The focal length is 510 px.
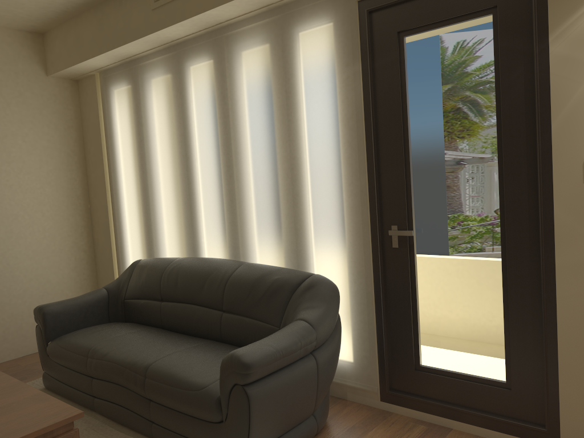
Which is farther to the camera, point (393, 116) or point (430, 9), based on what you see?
point (393, 116)

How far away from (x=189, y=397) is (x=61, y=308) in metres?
1.72

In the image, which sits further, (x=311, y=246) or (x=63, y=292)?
(x=63, y=292)

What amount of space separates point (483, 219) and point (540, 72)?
0.77 meters

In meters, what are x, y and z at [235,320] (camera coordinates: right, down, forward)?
(-0.36, 0.65, 3.23)

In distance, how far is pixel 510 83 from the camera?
248 cm

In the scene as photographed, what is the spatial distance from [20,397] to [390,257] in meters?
2.09

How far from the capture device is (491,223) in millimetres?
2643

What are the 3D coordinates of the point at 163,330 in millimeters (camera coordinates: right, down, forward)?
(-917, 795, 3604)

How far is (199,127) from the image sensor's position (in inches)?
155

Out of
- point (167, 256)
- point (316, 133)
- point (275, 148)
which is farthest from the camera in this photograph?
point (167, 256)

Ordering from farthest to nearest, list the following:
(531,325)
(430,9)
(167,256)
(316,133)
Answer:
(167,256) > (316,133) > (430,9) > (531,325)

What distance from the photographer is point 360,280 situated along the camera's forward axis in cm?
312

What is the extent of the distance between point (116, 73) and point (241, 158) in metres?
1.76

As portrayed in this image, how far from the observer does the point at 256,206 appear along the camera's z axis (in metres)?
3.62

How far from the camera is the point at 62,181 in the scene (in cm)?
496

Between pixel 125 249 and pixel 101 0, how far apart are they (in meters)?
2.17

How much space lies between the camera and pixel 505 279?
2611mm

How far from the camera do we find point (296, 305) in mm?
2977

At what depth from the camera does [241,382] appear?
7.81 ft

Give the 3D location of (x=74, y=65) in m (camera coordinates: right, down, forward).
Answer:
(-1.93, -1.37, 4.50)

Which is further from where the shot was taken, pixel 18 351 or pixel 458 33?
pixel 18 351

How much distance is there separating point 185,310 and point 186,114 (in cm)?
155
